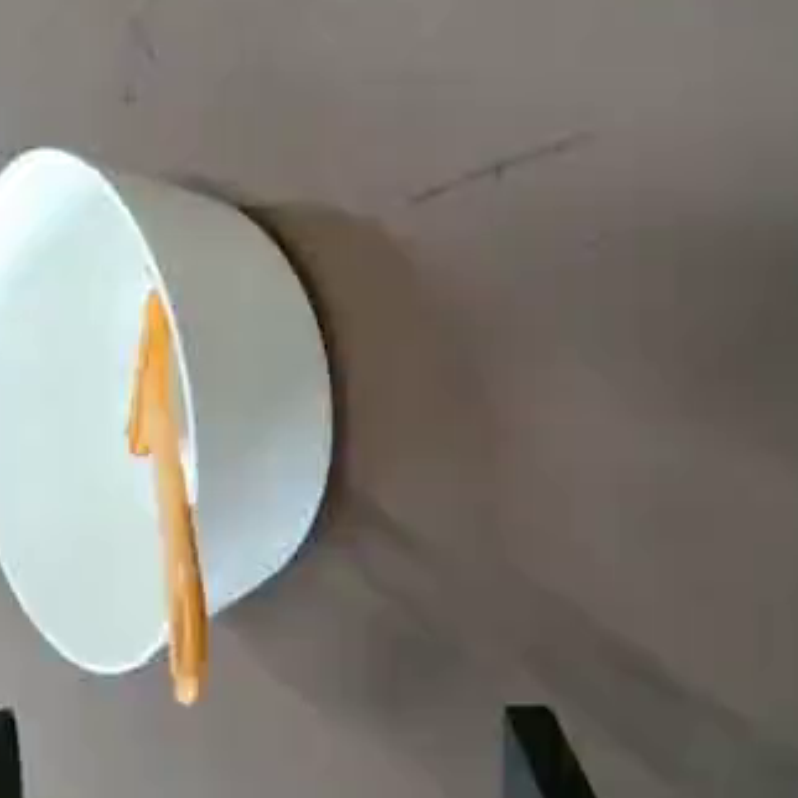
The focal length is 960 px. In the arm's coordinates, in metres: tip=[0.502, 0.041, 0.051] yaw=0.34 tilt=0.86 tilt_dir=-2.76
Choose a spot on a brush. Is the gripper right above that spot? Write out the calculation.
Brush: pixel (172, 509)
Going straight down, the gripper lands at: (489, 634)
Gap right in the picture ≈ -0.037 m
Gap up in the picture ≈ 0.027 m
Picture right, in the arm's axes = (cos(yaw), sin(yaw)) = (cos(0.34), sin(0.34)) = (0.943, 0.333)
Picture up, in the arm's axes = (-sin(yaw), cos(yaw)) = (-0.333, 0.943)
Move = gap right · picture right + gap up · picture up = -0.037 · (0.943, 0.333) + 0.027 · (-0.333, 0.943) = (-0.044, 0.013) m
New position = tip + move = (0.502, 0.041) + (-0.044, 0.013) = (0.458, 0.054) m
Length of the move = √((-0.044)² + 0.013²) = 0.046 m
Lined up (within 0.02 m)? 0.046 ≥ 0.02, so no
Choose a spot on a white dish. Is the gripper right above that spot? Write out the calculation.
White dish: pixel (58, 410)
Going straight down, the gripper lands at: (489, 634)
Gap right in the picture ≈ -0.128 m
Gap up in the picture ≈ 0.033 m
Picture right, in the arm's axes = (cos(yaw), sin(yaw)) = (cos(0.34), sin(0.34)) = (0.943, 0.333)
Picture up, in the arm's axes = (-sin(yaw), cos(yaw)) = (-0.333, 0.943)
Move = gap right · picture right + gap up · picture up = -0.128 · (0.943, 0.333) + 0.033 · (-0.333, 0.943) = (-0.132, -0.012) m
New position = tip + move = (0.502, 0.041) + (-0.132, -0.012) = (0.370, 0.029) m
Length of the move = √((-0.132)² + (-0.012)²) = 0.133 m
Lined up (within 0.02 m)? 0.133 ≥ 0.02, so no
